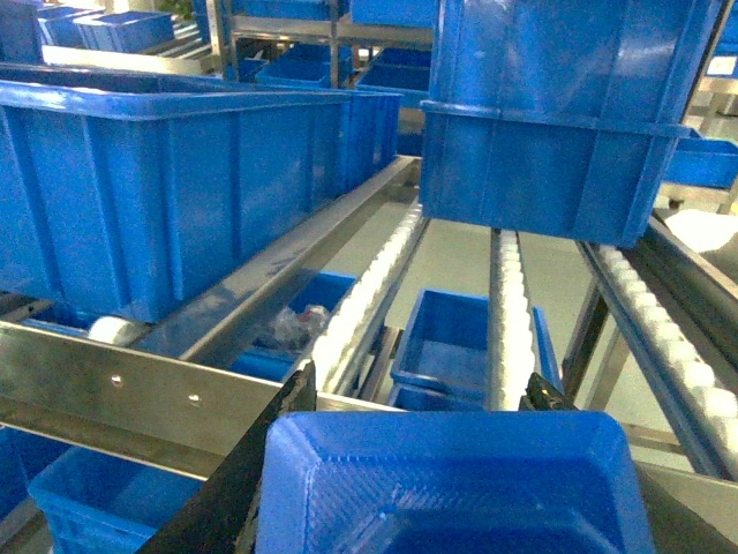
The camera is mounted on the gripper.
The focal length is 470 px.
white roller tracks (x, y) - (363, 299)
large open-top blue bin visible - Yes
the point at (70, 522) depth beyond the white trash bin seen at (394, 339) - No white trash bin in this image
